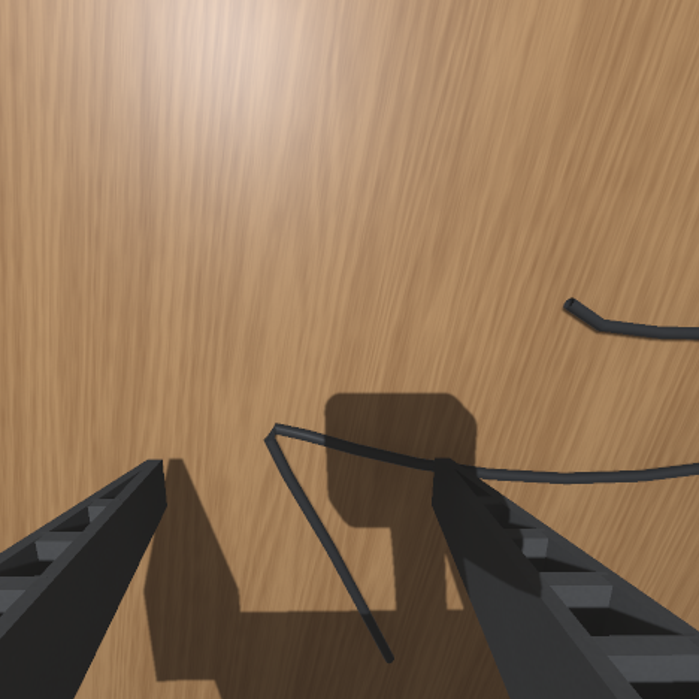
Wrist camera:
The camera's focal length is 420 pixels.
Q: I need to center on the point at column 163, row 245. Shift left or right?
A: Left
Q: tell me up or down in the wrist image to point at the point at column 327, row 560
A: Down
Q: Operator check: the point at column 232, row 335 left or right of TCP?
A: Left
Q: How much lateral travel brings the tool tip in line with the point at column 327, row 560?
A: Right by 0.9 centimeters
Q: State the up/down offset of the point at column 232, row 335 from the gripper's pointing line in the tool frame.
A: Up by 4.1 centimeters
